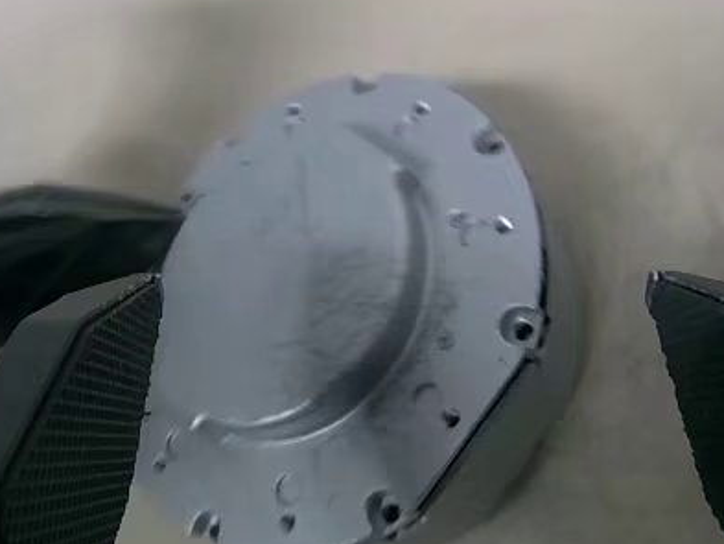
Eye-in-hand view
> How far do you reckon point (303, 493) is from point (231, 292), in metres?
0.037 metres
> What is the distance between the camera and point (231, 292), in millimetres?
132 millimetres
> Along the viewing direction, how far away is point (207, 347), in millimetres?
131 millimetres
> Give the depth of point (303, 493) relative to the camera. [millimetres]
118 millimetres
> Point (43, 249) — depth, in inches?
5.5 inches
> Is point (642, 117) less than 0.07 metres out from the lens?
no
